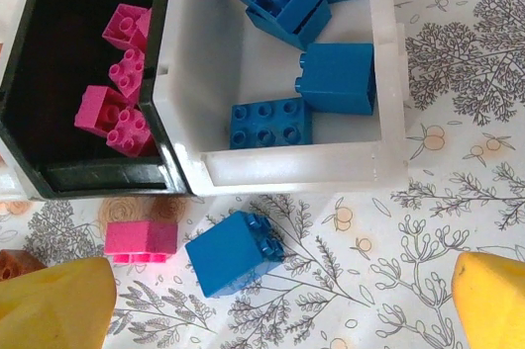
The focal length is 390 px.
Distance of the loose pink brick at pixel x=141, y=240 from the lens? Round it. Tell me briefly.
Looks like 0.23 metres.
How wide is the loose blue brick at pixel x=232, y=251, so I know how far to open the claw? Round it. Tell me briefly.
My estimate is 0.05 metres.
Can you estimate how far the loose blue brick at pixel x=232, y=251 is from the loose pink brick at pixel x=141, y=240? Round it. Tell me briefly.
Roughly 0.06 metres.
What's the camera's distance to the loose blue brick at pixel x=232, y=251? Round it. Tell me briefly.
Somewhere near 0.21 metres.
